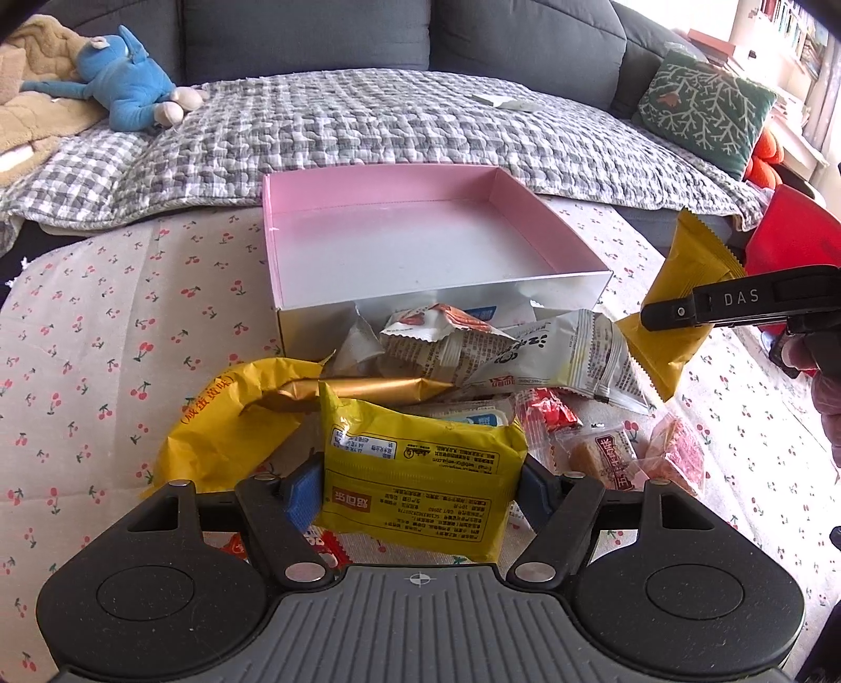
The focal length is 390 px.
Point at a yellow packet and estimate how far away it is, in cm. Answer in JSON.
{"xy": [407, 480], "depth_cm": 12.1}
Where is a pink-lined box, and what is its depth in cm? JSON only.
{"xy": [381, 240], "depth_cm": 33.7}
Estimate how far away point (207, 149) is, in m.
0.344
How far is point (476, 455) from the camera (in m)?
0.119
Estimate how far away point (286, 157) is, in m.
0.361
